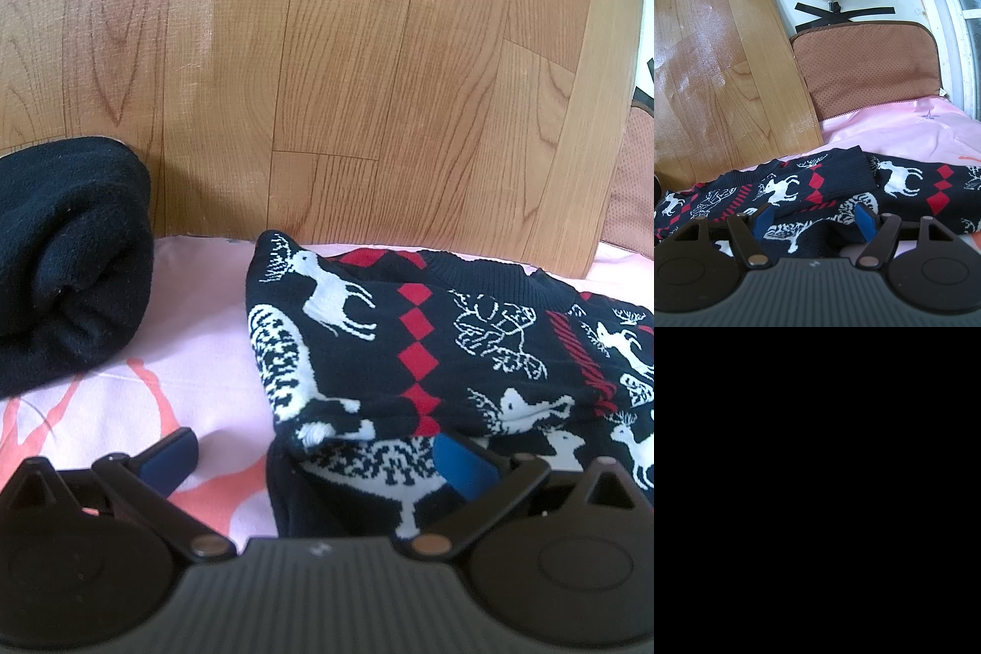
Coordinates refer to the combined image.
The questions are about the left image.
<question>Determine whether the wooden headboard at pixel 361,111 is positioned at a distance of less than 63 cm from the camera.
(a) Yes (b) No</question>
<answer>(a) Yes</answer>
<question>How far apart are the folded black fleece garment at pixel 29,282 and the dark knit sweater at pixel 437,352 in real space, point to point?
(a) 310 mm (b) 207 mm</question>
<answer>(b) 207 mm</answer>
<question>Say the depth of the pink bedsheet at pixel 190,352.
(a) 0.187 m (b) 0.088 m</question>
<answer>(a) 0.187 m</answer>
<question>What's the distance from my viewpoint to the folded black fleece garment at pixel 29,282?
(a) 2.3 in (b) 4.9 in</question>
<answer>(b) 4.9 in</answer>
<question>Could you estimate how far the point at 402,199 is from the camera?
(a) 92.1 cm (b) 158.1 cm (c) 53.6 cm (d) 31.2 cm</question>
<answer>(d) 31.2 cm</answer>
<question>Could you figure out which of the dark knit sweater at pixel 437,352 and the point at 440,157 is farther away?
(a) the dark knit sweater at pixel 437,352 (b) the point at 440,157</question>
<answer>(b) the point at 440,157</answer>
